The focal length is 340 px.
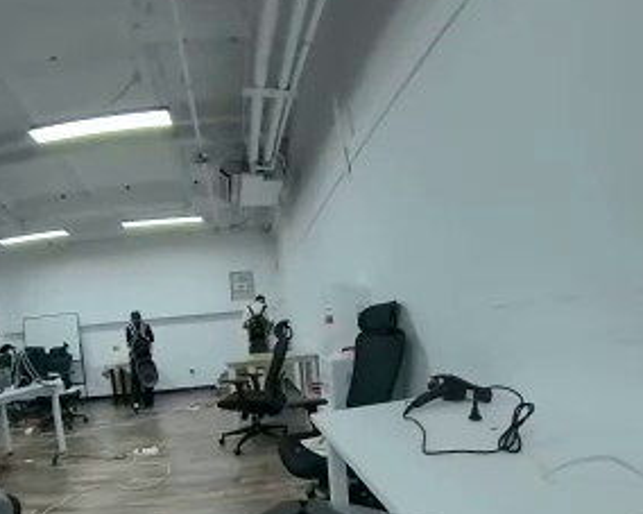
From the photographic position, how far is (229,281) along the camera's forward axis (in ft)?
17.590

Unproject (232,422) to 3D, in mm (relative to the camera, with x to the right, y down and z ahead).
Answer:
(-1045, 1874, 3550)

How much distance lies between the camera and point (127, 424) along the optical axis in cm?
354.5

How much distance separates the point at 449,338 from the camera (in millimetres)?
1321

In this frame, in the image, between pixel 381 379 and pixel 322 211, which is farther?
pixel 322 211

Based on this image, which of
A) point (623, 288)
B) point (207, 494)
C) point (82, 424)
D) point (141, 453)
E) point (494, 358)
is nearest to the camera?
point (623, 288)

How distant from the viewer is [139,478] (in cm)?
210.6

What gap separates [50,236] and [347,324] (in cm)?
549.8

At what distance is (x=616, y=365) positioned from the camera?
629mm

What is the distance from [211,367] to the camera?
16.275 ft

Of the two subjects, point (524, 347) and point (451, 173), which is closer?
point (524, 347)

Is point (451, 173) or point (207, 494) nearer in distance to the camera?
point (451, 173)

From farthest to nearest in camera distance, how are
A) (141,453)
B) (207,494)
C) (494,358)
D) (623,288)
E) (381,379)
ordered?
(141,453), (207,494), (381,379), (494,358), (623,288)

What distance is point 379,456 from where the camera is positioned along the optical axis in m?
0.654

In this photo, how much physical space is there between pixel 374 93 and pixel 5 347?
11.646 feet

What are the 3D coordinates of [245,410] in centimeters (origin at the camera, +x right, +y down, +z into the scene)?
(-66.6, 131.6, 271.4)

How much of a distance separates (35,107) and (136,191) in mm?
2071

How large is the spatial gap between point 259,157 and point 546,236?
325.6 centimetres

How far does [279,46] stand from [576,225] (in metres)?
2.165

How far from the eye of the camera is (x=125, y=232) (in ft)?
17.479

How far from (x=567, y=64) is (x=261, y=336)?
4549 mm

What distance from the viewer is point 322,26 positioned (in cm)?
283.9

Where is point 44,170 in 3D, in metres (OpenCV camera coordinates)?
(-3.598, -1.308, 3.861)
